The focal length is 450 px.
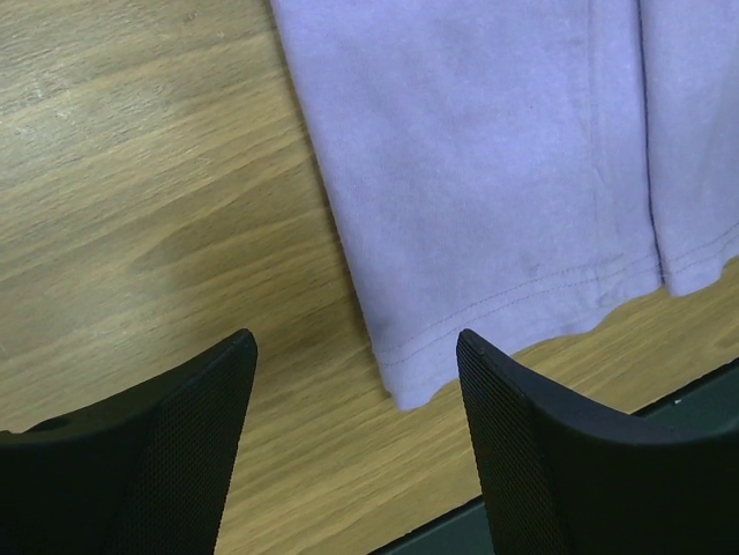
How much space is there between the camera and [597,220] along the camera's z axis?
0.19m

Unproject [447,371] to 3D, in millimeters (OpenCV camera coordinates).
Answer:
(33, 38, 196)

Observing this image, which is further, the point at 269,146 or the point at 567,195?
the point at 567,195

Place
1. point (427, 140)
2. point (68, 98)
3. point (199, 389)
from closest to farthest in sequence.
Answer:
point (199, 389) < point (68, 98) < point (427, 140)

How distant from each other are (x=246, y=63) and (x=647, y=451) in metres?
0.14

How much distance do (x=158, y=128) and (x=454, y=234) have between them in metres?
0.11

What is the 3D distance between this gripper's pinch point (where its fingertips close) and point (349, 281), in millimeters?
32

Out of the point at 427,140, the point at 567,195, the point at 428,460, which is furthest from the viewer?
the point at 428,460

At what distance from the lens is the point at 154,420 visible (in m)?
0.08

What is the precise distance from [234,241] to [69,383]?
0.08 meters

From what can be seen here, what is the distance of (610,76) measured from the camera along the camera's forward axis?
175mm

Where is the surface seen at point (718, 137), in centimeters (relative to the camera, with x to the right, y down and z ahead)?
(15.5, -6.5, 20.0)

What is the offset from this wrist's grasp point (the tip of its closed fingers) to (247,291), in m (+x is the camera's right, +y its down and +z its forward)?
(-0.039, -0.016, 0.015)

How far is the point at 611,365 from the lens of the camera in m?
0.23

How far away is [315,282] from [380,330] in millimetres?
32

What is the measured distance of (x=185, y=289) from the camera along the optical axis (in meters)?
0.16

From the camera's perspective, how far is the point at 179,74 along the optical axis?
0.445ft

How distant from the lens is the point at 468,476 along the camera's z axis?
0.754 feet

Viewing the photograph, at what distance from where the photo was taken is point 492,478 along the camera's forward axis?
0.11 metres

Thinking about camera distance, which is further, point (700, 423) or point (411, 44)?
point (700, 423)

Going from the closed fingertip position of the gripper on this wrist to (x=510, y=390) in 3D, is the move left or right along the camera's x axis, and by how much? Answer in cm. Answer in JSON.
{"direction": "right", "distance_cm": 3.5}

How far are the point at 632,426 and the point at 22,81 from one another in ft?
0.56

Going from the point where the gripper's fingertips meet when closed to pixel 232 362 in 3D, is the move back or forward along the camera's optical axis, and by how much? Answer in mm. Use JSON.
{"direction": "back", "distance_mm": 23}

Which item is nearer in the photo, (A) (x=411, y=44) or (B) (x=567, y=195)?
(A) (x=411, y=44)

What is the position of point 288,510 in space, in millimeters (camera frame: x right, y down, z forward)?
(-38, 103, 204)

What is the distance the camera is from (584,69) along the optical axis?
0.559 ft

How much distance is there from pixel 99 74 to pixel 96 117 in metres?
0.01
